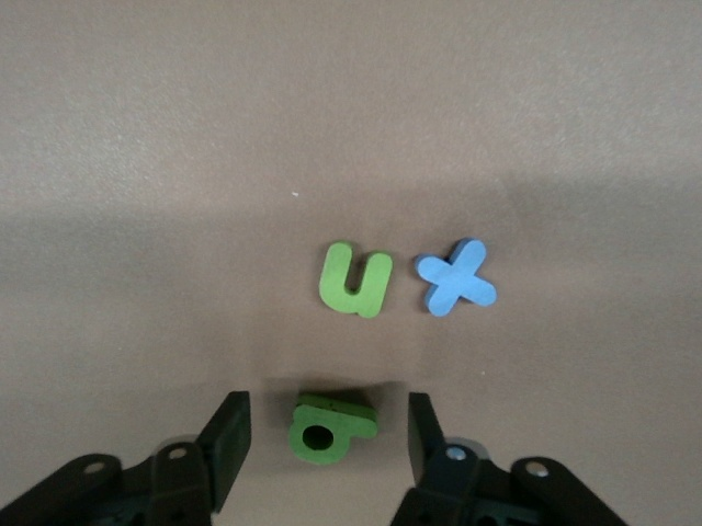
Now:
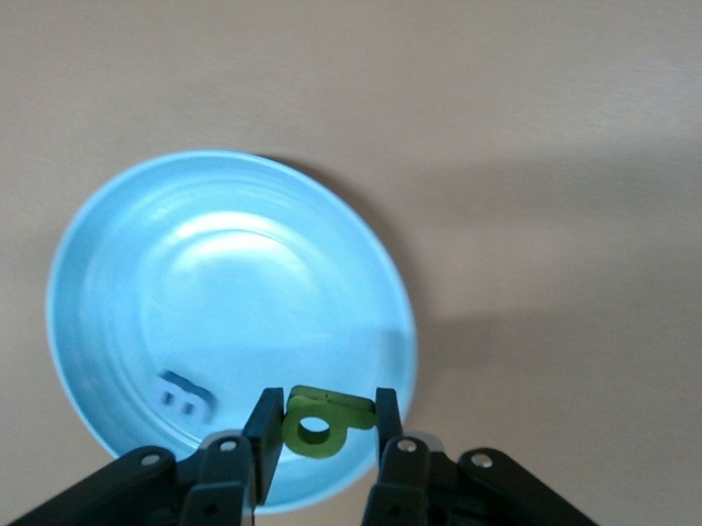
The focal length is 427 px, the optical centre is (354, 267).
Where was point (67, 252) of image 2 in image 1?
out of view
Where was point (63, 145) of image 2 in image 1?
out of view
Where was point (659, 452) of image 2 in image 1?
[131, 399]
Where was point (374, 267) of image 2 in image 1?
out of view
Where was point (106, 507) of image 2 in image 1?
on the gripper
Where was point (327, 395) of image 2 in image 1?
moved
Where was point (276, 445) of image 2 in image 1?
on the gripper
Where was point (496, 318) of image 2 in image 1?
out of view
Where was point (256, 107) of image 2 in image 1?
out of view
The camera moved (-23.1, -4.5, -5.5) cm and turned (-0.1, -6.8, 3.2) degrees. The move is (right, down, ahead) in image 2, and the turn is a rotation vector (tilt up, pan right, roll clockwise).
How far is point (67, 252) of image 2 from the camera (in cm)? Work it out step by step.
Same point in image 1: out of view, so can't triangulate
Depth ≈ 22.2 cm
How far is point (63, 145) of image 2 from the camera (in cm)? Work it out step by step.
Same point in image 1: out of view, so can't triangulate
Depth ≈ 23.7 cm
